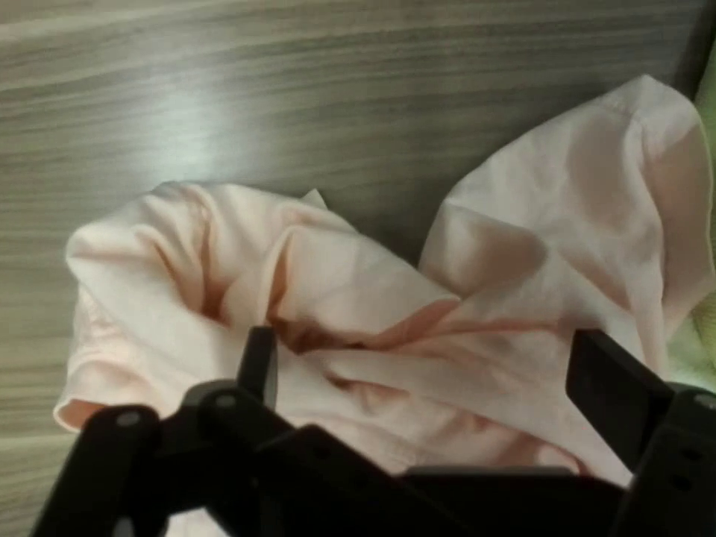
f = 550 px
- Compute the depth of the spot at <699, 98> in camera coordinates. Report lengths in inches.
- 8.9 inches
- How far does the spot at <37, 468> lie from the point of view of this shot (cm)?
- 23.9 centimetres
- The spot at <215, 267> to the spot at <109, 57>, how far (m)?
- 0.100 metres
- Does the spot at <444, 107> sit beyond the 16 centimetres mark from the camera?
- yes
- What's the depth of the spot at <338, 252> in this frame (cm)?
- 19.5 centimetres
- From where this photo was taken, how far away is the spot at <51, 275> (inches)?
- 9.0 inches
